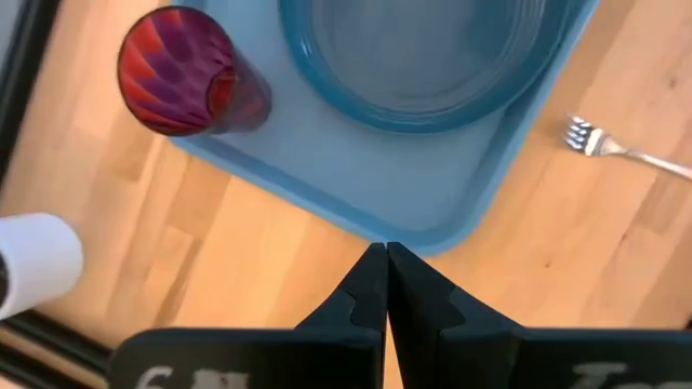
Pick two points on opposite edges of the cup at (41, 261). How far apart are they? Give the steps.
Actual size ≈ 9.6 cm
Opposite edges: (41, 213), (41, 303)
Size in the image = 303 - 213 = 90 px
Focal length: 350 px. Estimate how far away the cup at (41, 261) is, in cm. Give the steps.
Depth = focal length · actual size / size in the image = 350 · 9.6 / 90 = 37.3 cm
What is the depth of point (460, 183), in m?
0.343
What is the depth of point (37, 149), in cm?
38.6
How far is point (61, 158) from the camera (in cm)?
38.4
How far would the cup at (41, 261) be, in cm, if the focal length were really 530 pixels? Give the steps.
Depth = focal length · actual size / size in the image = 530 · 9.6 / 90 = 56.5 cm
